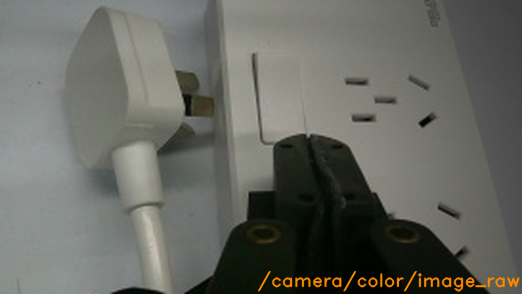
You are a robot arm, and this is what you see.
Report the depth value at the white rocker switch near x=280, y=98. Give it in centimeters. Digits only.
12.4
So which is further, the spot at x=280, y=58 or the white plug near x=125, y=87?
spot at x=280, y=58
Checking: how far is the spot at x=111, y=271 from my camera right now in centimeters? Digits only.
11.9
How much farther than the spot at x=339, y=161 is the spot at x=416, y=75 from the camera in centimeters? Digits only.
5.0
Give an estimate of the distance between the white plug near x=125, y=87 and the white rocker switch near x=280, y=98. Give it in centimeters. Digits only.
4.4
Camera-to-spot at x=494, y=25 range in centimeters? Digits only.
19.5
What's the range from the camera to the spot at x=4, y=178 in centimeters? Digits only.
12.2
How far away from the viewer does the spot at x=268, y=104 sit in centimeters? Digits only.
12.3
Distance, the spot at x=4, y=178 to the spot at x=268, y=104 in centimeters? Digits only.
8.0
